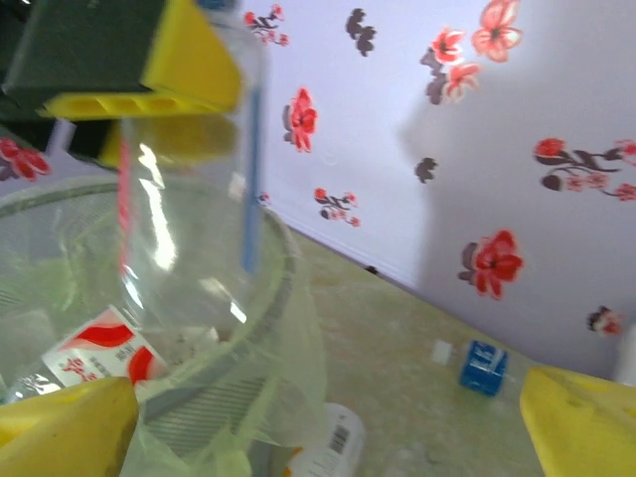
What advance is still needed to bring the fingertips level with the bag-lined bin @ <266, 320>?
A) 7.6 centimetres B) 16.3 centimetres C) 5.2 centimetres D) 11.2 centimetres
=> D)
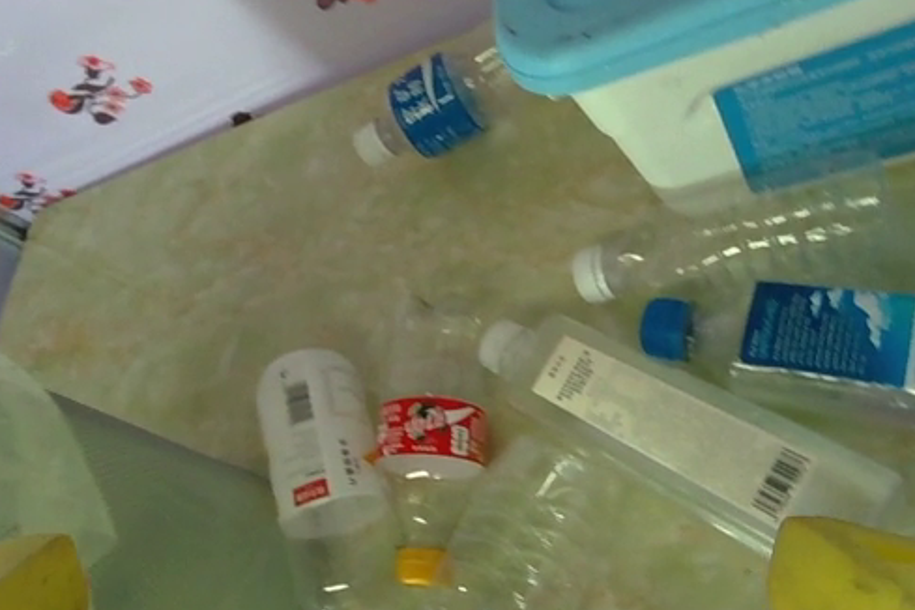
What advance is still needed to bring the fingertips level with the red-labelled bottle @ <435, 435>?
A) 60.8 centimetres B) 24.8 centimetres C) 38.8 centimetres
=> B)
